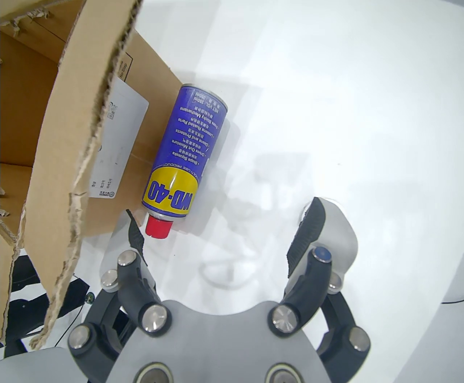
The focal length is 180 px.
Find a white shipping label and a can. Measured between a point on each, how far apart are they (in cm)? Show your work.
White shipping label: at (128, 107), depth: about 20.6 cm
Can: at (198, 112), depth: about 20.5 cm
Offset in the image plane: about 8.7 cm
Depth offset = 20.6 - 20.5 = 0.1 cm
Distance = sqrt(offset in the image plane^2 + depth offset^2) = sqrt(8.7^2 + 0.1^2) = 8.7 cm
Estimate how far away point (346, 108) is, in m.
0.215
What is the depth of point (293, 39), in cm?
23.3
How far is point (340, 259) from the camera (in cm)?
7.2
